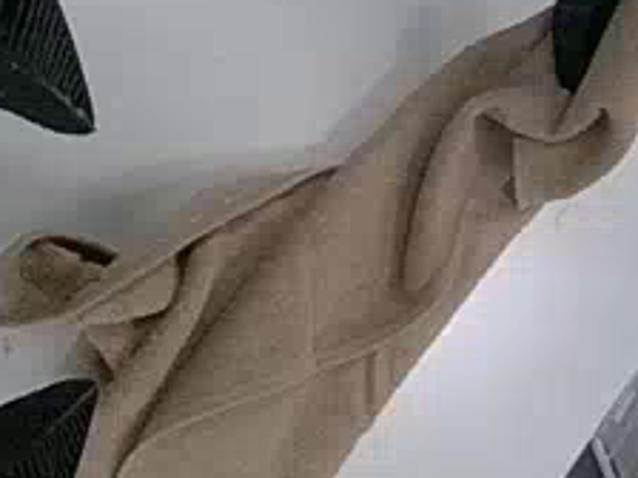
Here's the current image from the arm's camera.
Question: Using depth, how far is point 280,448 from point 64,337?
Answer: My estimate is 0.134 m.

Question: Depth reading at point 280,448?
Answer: 0.353 m from the camera.

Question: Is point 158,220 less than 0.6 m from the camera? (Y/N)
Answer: Y.

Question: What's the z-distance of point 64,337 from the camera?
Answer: Around 0.318 m.

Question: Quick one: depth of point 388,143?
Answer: Looks like 0.379 m.

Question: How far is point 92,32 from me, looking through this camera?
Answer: Roughly 0.318 m.

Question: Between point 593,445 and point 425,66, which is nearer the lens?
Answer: Point 425,66 is nearer.

